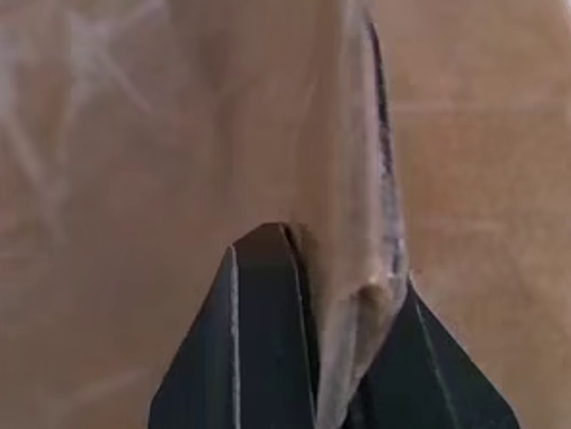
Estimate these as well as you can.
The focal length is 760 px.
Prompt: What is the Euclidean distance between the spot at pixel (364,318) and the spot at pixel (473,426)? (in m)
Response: 0.012 meters

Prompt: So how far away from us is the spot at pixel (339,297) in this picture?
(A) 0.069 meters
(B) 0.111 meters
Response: (A) 0.069 meters

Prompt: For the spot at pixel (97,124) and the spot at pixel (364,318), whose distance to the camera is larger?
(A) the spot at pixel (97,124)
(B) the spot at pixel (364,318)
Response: (A) the spot at pixel (97,124)

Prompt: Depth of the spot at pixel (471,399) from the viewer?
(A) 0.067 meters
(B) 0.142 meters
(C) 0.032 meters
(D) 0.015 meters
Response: (A) 0.067 meters

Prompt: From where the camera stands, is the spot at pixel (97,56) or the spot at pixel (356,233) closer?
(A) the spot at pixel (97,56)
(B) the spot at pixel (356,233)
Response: (B) the spot at pixel (356,233)

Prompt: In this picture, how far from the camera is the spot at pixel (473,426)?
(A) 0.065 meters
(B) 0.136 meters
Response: (A) 0.065 meters

